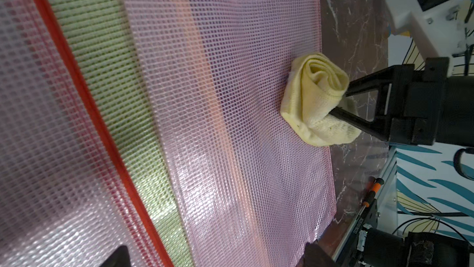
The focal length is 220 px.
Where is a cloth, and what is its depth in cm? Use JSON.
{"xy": [315, 99], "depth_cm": 21.5}
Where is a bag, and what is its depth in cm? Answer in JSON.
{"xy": [226, 69], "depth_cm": 17.8}
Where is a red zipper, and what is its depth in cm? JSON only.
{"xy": [166, 261], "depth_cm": 15.5}
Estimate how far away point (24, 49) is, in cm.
9.8
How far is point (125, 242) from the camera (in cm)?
13.5
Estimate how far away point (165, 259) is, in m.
0.155
